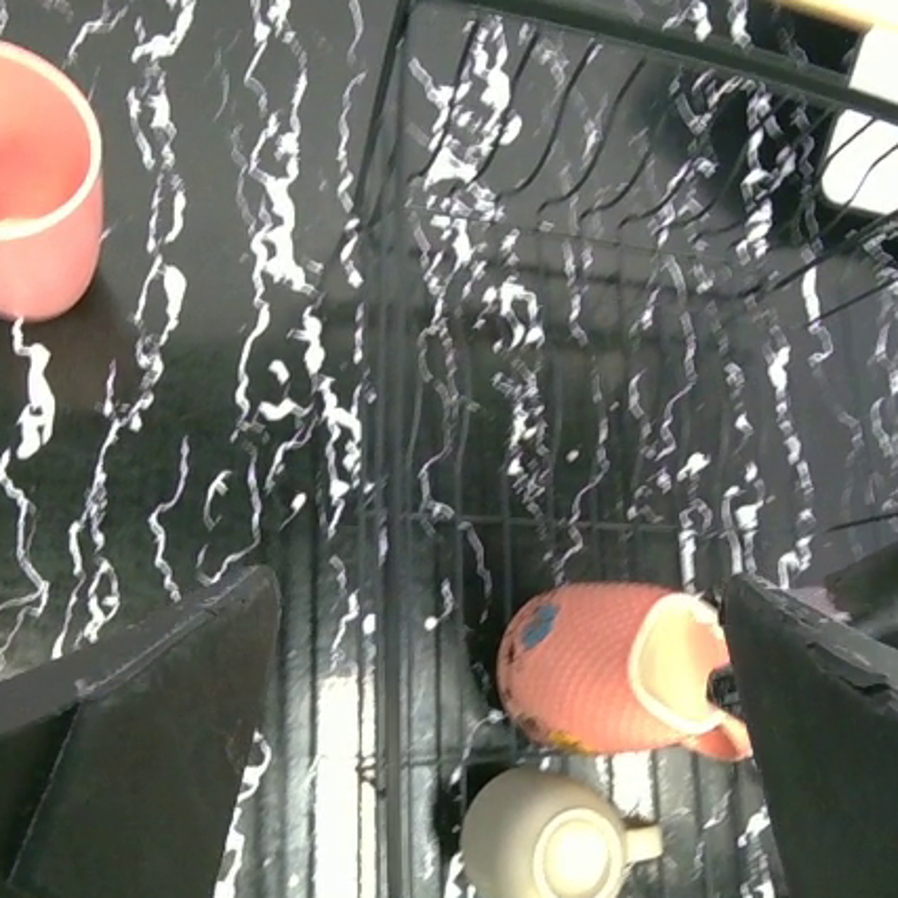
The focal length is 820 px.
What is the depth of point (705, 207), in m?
0.546
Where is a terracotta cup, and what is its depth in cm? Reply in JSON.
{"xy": [606, 667], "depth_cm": 32.2}
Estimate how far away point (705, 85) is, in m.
0.570
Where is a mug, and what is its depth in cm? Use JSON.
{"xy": [545, 846], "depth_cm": 33.4}
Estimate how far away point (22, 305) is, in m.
0.359
